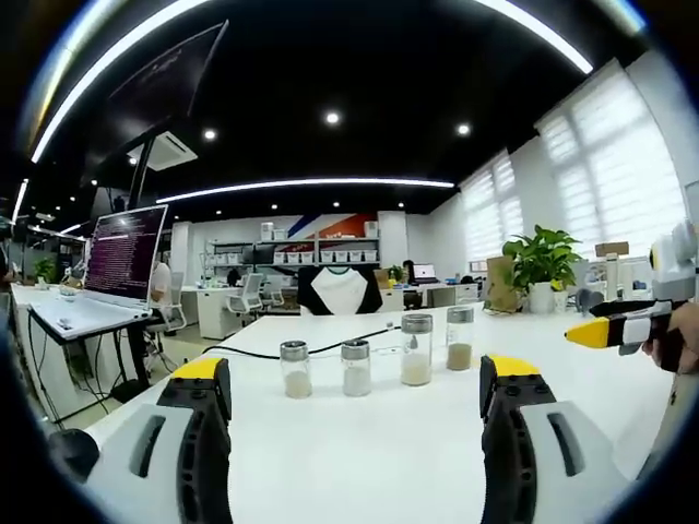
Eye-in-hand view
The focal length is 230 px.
Which one is closer to the lens, the taller white-filled bottle located at (416,349) or the potted plant located at (541,268), in this image?
A: the potted plant
B: the taller white-filled bottle
B

checking depth order, the white table located at (360,437) or the brown-filled bottle located at (460,337) nearer the camera?
A: the white table
B: the brown-filled bottle
A

The surface at (482,177) is how far from the camera?
A: 123.0 cm
B: 202.9 cm
C: 334.7 cm
D: 74.6 cm
C

Tell me how far into the scene the surface at (466,413) sits, measured from the camera.
A: 23.1 cm
B: 5.0 cm
C: 10.7 cm
A

Tell me the distance between the camera and the surface at (428,271).
A: 1336.2 cm
B: 675.4 cm
C: 341.4 cm
D: 172.6 cm
C

Find the distance between the surface at (508,411) and the camera.
A: 5.4 cm
B: 11.4 cm
A

